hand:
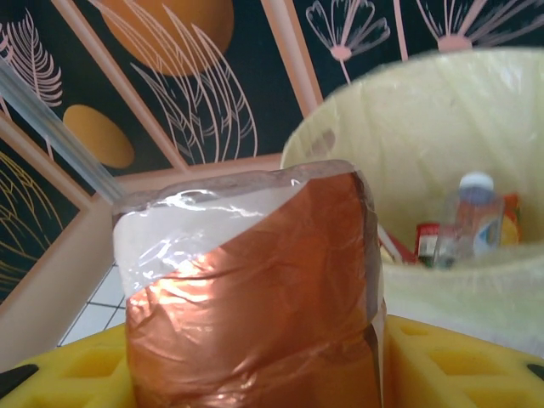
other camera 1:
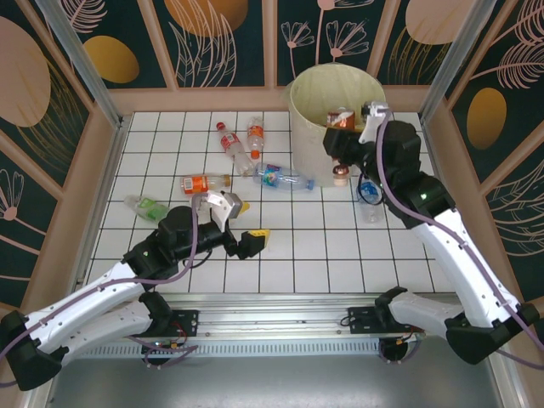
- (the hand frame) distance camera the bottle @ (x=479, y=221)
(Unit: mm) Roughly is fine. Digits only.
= 354
